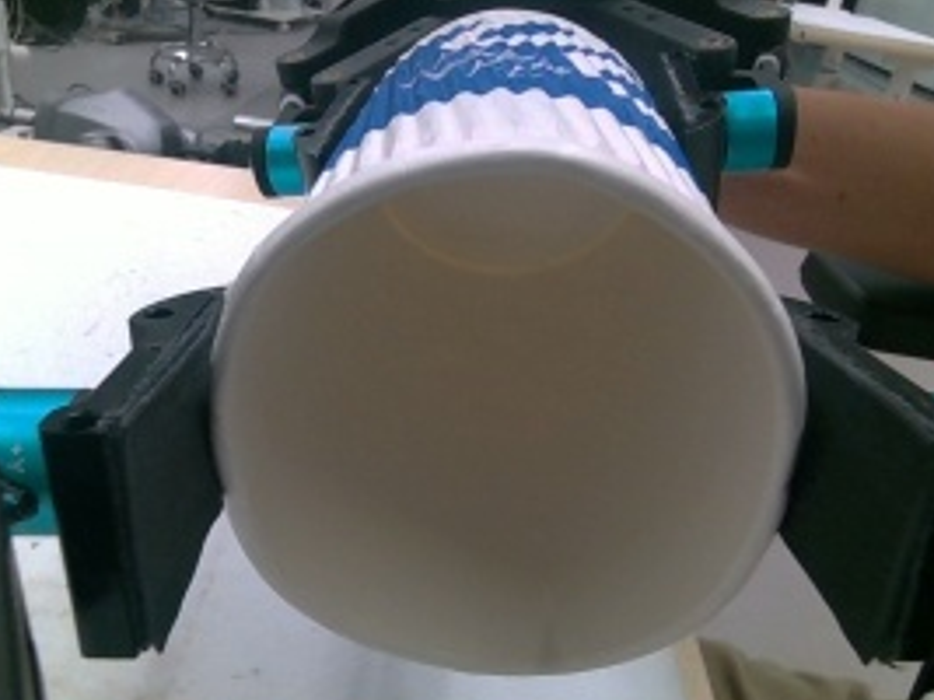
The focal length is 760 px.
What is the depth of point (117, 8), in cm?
365.6
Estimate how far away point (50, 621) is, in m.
0.210
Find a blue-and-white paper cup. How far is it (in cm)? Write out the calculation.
Pixel: (508, 407)
Edge pixels: (297, 213), (760, 552)
Apparent size = √((760 − 297)² + (552 − 213)²) = 574 px
True size ≈ 5.8 cm
Distance = focal length × true size ÷ apparent size = 760 × 5.8 ÷ 574 = 7.7 cm
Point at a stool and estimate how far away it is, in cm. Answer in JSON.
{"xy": [187, 54], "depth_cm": 328.9}
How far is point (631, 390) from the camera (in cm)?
8.0
